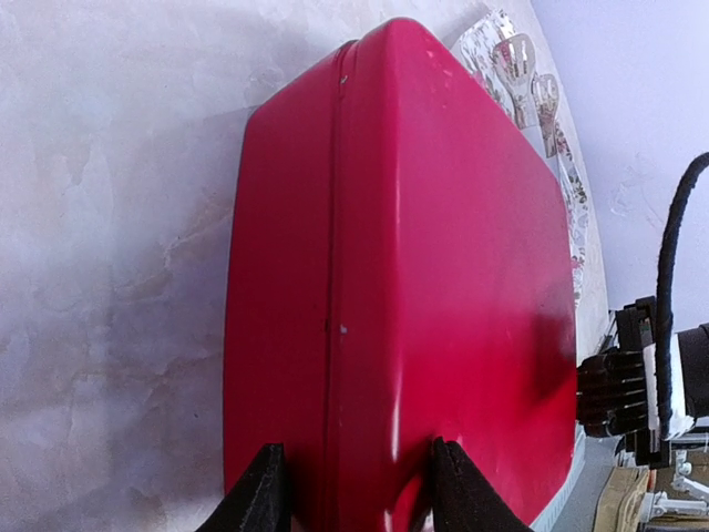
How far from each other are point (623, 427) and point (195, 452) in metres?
0.214

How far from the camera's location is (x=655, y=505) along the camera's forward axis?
2.858 ft

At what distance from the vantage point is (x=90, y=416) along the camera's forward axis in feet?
0.294

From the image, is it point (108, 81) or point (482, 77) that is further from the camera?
point (482, 77)

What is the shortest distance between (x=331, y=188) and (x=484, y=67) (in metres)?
0.304

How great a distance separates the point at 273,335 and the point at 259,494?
4.2 centimetres

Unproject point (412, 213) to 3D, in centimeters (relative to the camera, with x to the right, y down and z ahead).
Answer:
(1.3, -1.2, 8.5)

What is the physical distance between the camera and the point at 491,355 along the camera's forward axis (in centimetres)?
10.8

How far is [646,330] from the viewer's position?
0.581ft

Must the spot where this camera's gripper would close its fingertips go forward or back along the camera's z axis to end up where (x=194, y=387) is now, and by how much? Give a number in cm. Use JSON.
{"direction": "forward", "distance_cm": 2.0}

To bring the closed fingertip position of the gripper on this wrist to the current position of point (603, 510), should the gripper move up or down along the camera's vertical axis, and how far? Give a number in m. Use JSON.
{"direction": "down", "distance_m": 0.378}

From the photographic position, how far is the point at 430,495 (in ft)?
0.270

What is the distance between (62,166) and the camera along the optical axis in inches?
3.59

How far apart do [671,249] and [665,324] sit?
30 mm

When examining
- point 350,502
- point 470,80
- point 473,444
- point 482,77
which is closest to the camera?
point 350,502

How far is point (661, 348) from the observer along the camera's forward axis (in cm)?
10.6

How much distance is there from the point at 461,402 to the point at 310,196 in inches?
2.54

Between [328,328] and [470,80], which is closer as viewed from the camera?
[328,328]

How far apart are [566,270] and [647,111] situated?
0.614 meters

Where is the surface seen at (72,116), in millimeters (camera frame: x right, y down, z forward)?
(-88, -47, 93)

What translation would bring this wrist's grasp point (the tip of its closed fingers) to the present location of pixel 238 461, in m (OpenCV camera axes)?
(-0.038, 0.010, 0.014)

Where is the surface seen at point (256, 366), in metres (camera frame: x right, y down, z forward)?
(-0.027, 0.027, 0.103)

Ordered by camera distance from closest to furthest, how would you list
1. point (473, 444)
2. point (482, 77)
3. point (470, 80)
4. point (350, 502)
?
point (350, 502) → point (473, 444) → point (470, 80) → point (482, 77)

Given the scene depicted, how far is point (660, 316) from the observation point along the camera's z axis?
0.108 m

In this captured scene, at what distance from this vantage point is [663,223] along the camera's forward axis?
565mm

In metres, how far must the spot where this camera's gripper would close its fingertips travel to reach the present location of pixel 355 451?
0.023

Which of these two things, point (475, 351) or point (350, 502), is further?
point (475, 351)
